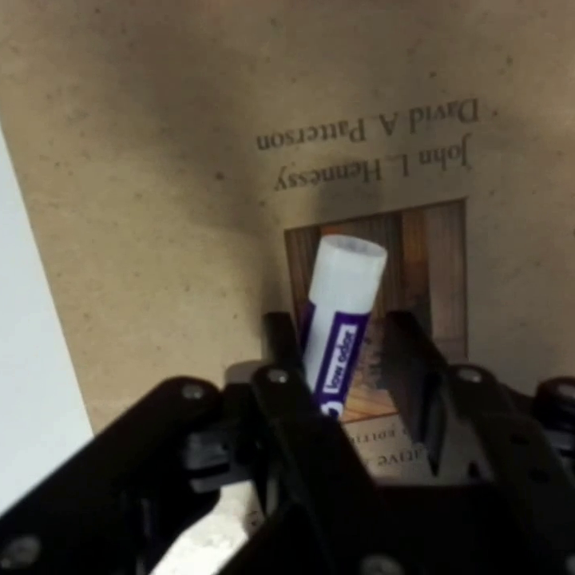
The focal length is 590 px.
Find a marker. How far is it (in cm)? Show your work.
Location: (350, 256)
Edge pixels: (304, 316), (363, 332)
Size in the image = sqrt((363 - 304)^2 + (332 - 316)^2) = 61 px
True size ≈ 1.6 cm
Depth = focal length * true size / size in the image = 590 * 1.6 / 61 = 15.5 cm
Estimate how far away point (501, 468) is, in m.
0.091
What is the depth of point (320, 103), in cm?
15.4
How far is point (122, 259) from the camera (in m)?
0.164
